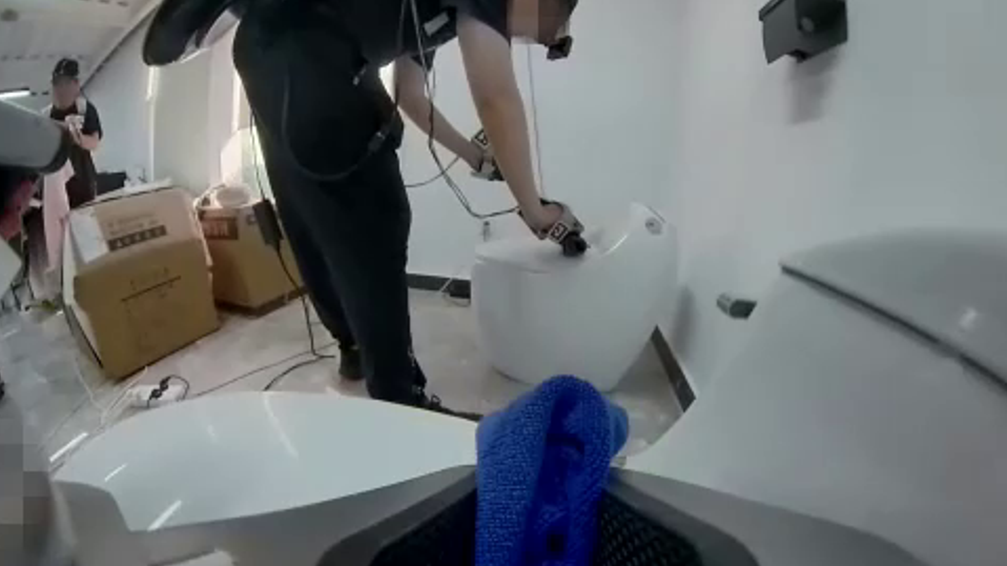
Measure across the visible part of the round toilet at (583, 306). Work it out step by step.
Real span: about 63.5 cm
Edge pixels: (480, 333), (674, 283)
Span in pixels = sqrt((674 - 480)^2 + (333 - 283)^2) = 200 px
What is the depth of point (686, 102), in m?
1.169
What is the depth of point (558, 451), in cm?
9.0
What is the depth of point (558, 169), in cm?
152.2
